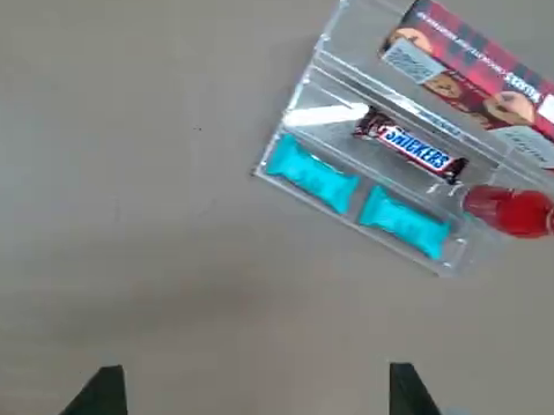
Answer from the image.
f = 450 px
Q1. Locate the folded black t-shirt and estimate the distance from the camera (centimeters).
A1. no folded black t-shirt visible

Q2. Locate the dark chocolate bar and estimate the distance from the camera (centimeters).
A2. (412,146), 53.2 centimeters

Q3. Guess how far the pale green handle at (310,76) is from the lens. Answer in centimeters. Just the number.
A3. not in frame

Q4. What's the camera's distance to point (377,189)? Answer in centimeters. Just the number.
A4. 61.9

